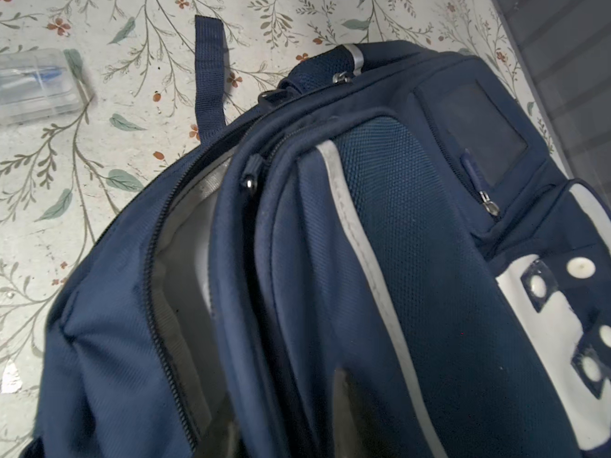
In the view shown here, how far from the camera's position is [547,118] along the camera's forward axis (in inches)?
17.62

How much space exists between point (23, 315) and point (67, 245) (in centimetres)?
4.4

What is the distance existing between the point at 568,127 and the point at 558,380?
37.6cm

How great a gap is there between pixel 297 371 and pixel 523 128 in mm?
307

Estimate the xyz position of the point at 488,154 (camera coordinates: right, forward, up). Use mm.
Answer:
(149, 255, 58)

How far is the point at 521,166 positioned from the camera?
0.27 meters

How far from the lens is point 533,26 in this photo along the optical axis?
0.45m

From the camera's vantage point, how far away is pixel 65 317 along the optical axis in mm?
134

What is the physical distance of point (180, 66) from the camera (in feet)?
0.85

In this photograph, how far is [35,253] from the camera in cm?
19.5

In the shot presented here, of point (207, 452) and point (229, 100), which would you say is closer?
point (207, 452)

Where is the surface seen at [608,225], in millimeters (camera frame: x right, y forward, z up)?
(268, 282, 4)

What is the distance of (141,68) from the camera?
0.812 feet

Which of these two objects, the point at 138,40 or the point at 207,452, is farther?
the point at 138,40

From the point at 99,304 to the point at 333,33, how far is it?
1.077ft

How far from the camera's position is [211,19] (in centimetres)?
28.0

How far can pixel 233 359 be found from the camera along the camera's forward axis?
0.07m

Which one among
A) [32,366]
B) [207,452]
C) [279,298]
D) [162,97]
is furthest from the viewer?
[162,97]

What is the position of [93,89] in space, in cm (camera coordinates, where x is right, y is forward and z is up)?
(-16.5, 23.1, 10.2)

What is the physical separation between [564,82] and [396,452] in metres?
0.55

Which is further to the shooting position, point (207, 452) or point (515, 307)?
point (515, 307)

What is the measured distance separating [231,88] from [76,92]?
0.12 meters

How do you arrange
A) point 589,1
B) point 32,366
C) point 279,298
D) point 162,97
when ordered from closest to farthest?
1. point 279,298
2. point 32,366
3. point 162,97
4. point 589,1
